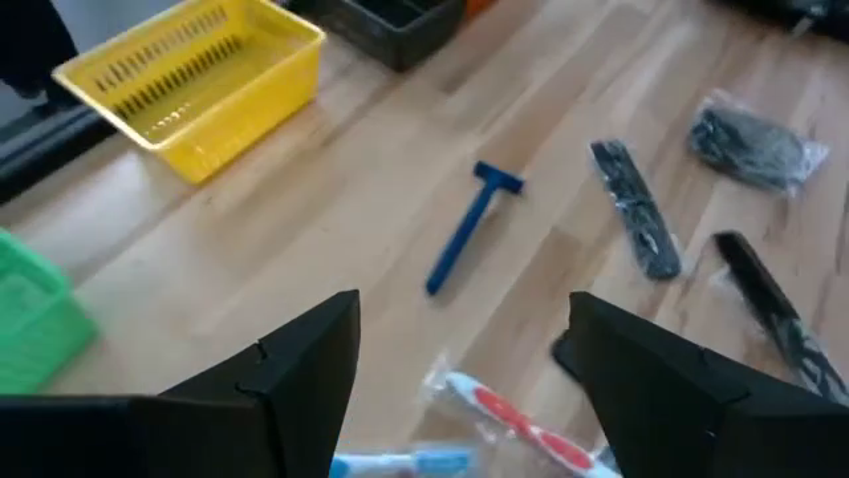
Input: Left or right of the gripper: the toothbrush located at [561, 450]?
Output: Right, I think.
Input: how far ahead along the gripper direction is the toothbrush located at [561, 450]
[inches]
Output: 3.2 inches ahead.
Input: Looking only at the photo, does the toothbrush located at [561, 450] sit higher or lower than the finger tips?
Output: The toothbrush located at [561, 450] is lower in the photo.
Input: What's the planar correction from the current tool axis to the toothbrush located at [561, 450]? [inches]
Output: It's 2.5 inches right and 5.0 inches down.
